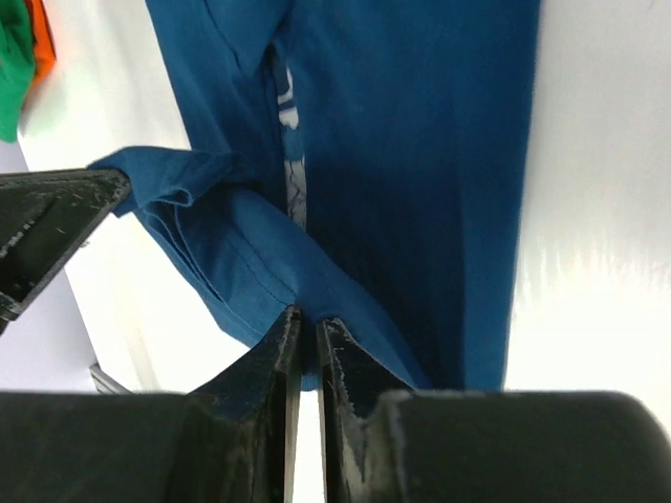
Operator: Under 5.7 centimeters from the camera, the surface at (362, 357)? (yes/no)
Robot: No
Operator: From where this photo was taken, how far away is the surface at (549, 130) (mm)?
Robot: Its depth is about 161 millimeters.
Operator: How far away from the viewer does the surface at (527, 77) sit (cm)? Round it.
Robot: 16 centimeters, roughly.
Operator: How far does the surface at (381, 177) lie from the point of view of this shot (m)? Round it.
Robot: Its depth is about 0.21 meters.
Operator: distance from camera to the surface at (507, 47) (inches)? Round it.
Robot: Its depth is about 6 inches.
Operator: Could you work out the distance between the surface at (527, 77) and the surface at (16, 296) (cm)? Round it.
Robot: About 23 centimeters apart.
